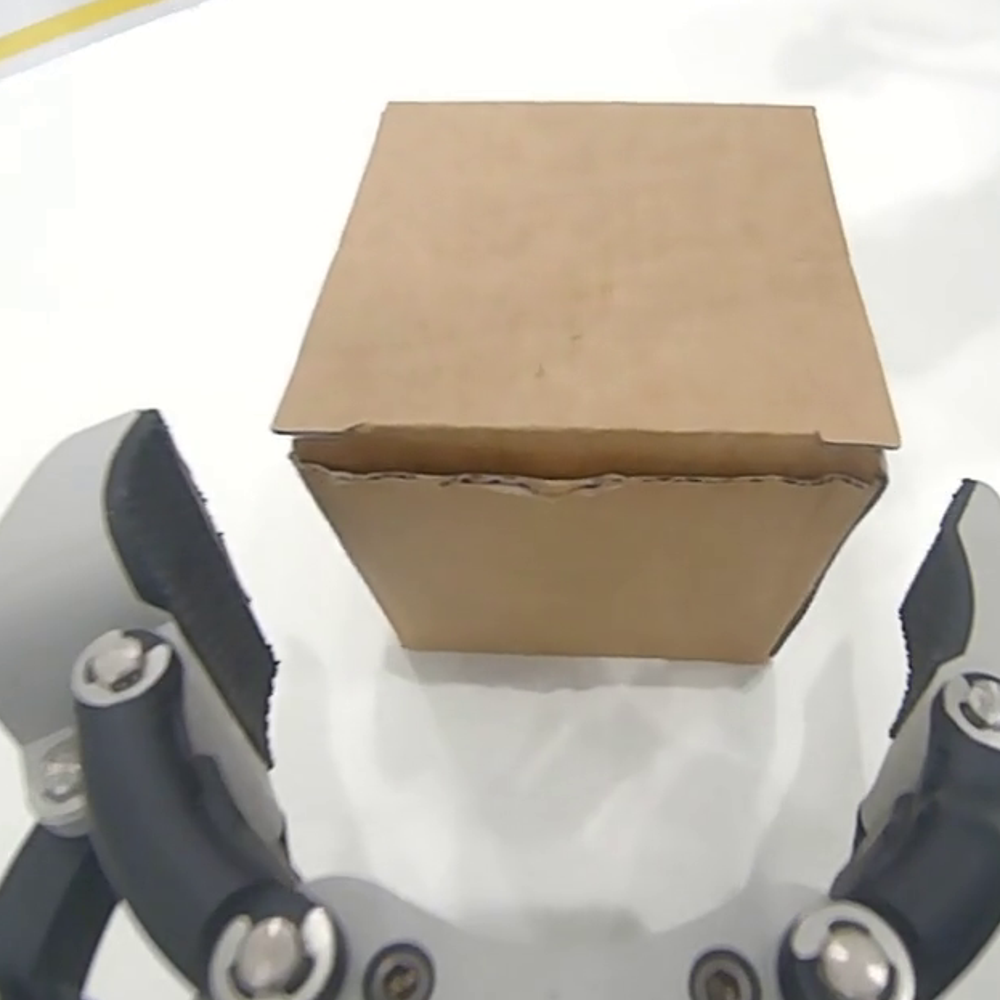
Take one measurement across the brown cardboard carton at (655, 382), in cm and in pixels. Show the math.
True span ≈ 7.7 cm
Edge pixels: (293, 377), (885, 386)
Apparent span = √((885 - 293)² + (386 - 377)²) = 592 px
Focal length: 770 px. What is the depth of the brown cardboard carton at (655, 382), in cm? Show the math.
Distance = focal length · true span / apparent span = 770 · 7.7 / 592 = 10.0 cm
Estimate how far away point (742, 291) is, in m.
0.113
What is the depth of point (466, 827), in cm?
15.2
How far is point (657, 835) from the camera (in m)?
0.150
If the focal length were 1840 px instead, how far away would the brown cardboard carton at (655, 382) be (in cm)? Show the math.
Distance = focal length · true span / apparent span = 1840 · 7.7 / 592 = 23.9 cm
